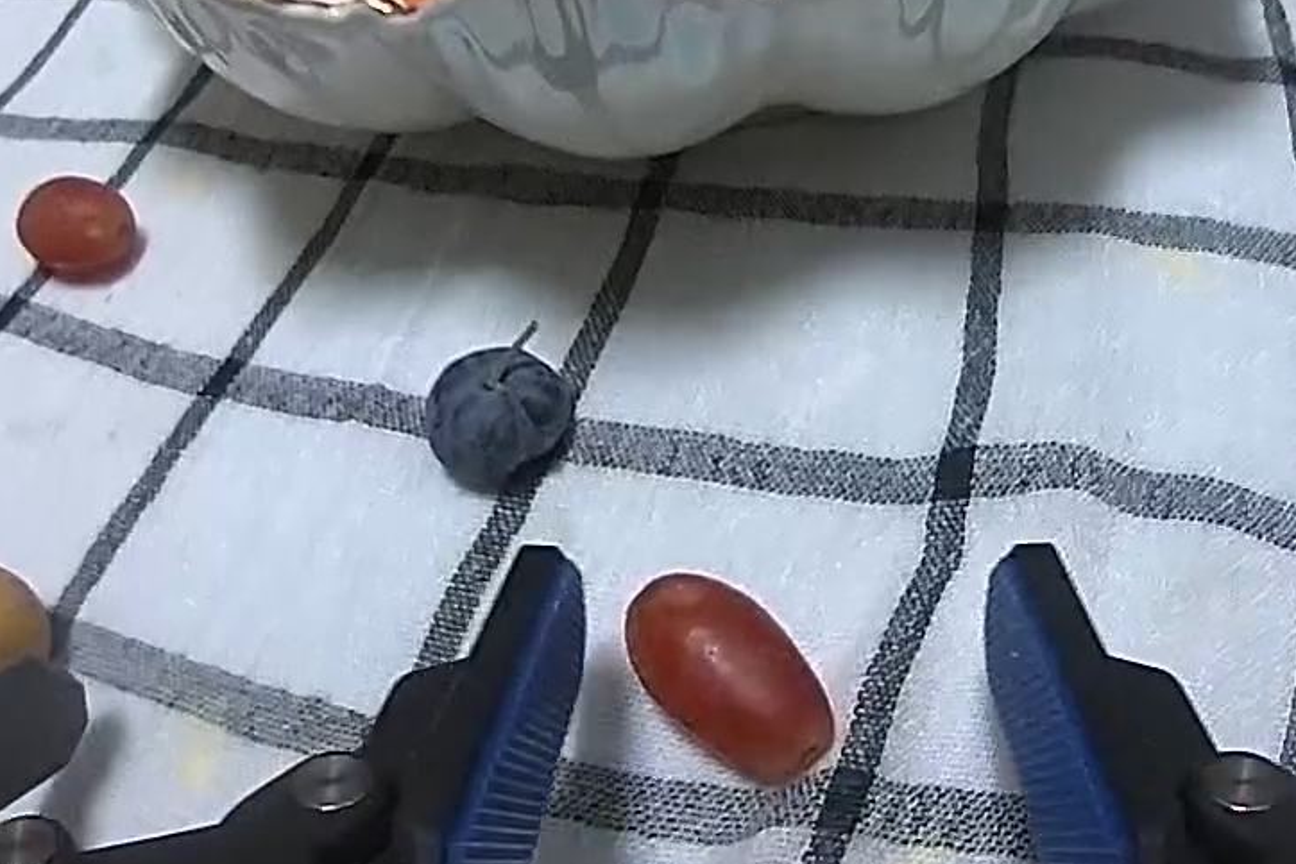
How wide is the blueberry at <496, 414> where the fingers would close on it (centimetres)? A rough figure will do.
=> The blueberry at <496, 414> is roughly 2 centimetres across.
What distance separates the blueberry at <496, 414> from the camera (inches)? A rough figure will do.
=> The range from the camera to the blueberry at <496, 414> is 6 inches.
